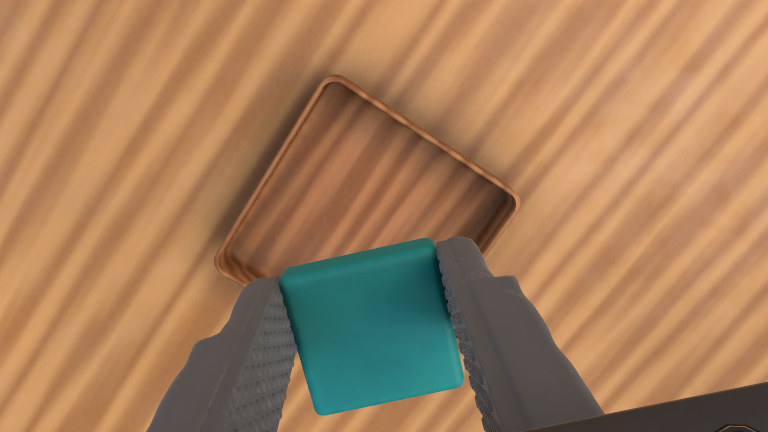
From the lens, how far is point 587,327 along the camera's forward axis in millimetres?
419

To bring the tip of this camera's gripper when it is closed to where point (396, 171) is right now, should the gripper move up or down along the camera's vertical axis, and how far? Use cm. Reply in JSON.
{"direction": "up", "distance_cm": 5.2}

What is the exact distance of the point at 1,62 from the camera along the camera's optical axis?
1.183ft

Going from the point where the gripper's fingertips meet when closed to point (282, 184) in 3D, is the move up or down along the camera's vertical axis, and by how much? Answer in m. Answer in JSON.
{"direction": "up", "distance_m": 0.044}

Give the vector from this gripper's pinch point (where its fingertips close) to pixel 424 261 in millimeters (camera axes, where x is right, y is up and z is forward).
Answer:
(17, 11, -10)

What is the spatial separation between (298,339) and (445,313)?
1.75 inches

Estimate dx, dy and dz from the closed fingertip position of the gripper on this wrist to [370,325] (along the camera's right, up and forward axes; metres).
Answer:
(0.002, -0.009, -0.005)

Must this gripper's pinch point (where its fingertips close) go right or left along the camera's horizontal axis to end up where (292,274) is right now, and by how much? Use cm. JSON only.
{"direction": "left", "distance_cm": 2.1}

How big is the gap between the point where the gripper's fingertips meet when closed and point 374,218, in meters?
0.207

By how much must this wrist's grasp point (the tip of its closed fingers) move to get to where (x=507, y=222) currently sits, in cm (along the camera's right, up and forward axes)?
(8.0, 2.0, 18.1)

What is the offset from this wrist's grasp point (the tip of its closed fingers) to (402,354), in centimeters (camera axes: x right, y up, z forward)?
(1.1, -1.8, -0.2)

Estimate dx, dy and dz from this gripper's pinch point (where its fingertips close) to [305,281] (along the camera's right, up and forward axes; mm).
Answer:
(-17, 5, -9)

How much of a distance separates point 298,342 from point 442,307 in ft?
0.145

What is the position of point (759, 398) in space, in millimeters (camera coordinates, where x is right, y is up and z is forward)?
(43, -21, 68)

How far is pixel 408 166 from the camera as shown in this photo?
382mm

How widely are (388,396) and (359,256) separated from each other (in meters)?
0.045

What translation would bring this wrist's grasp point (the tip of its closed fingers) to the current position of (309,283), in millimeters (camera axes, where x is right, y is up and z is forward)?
(-16, 4, -9)

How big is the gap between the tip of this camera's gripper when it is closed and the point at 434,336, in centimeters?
2.4

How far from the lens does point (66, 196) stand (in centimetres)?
38.4

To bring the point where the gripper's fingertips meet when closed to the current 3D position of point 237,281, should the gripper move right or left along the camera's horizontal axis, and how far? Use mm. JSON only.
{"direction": "left", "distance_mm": 84}
